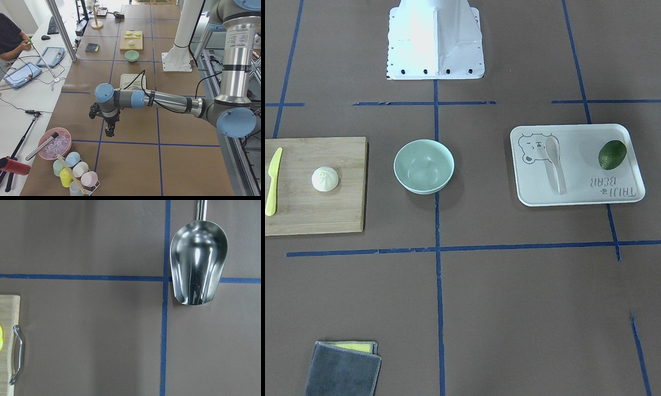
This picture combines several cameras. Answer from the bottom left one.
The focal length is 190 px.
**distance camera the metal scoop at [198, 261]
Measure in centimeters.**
33.8 centimeters or so.

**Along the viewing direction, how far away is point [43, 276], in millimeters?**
It's roughly 398 millimeters from the lens.

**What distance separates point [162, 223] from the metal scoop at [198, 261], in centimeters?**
Somewhere around 11.2 centimeters.

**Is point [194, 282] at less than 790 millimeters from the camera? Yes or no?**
yes

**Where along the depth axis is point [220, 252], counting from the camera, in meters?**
I'd estimate 0.328 meters.

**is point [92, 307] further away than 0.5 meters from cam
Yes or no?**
no

